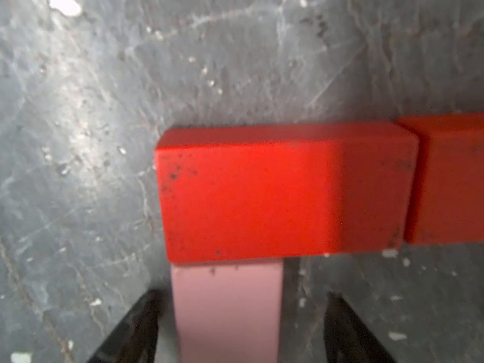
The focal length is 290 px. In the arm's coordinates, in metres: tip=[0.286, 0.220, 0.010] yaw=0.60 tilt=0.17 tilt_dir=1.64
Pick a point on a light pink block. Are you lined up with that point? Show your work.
Light pink block: pixel (226, 330)
Going straight down, the gripper lands at: (246, 307)
Error right in the image ~ -0.007 m
Error up in the image ~ 0.005 m (measured parallel to the ground, though from here the point appears below the landing spot)
Image right, in the arm's axes = (cos(yaw), sin(yaw)) = (cos(0.60), sin(0.60)) = (0.825, 0.565)
Image up, in the arm's axes = (-sin(yaw), cos(yaw)) = (-0.565, 0.825)
Move = error right * image right + error up * image up = -0.007 * (0.825, 0.565) + 0.005 * (-0.565, 0.825) = (-0.009, 0.000) m
Goal = tip + move = (0.286, 0.220) + (-0.009, 0.000) = (0.277, 0.220) m
Distance to move = sqrt((-0.009)**2 + 0.000**2) = 0.009 m
Lined up (within 0.02 m)? 0.009 < 0.02, so yes
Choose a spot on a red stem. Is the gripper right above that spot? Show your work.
Red stem: pixel (284, 192)
Going straight down, the gripper lands at: (246, 307)
Error right in the image ~ 0.008 m
Error up in the image ~ 0.045 m
Image right, in the arm's axes = (cos(yaw), sin(yaw)) = (cos(0.60), sin(0.60)) = (0.825, 0.565)
Image up, in the arm's axes = (-sin(yaw), cos(yaw)) = (-0.565, 0.825)
Move = error right * image right + error up * image up = 0.008 * (0.825, 0.565) + 0.045 * (-0.565, 0.825) = (-0.019, 0.042) m
Goal = tip + move = (0.286, 0.220) + (-0.019, 0.042) = (0.267, 0.262) m
Distance to move = sqrt((-0.019)**2 + 0.042**2) = 0.046 m
Lined up (within 0.02 m)? 0.046 >= 0.02, so no
